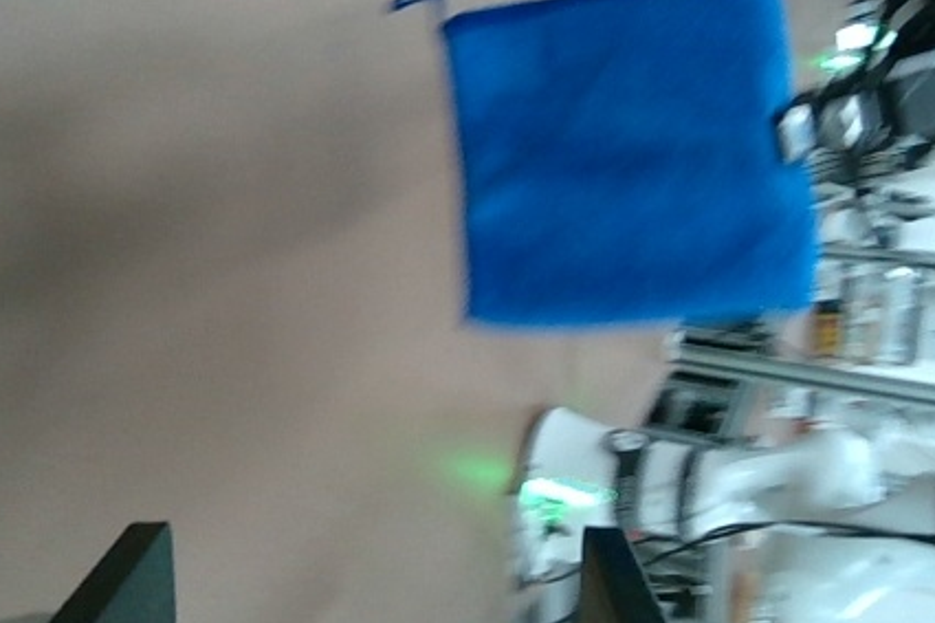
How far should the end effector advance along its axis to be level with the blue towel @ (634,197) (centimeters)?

Close to 21.9 cm.

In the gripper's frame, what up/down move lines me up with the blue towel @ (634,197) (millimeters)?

Move 74 mm up.

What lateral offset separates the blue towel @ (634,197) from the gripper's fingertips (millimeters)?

Around 100 mm right.

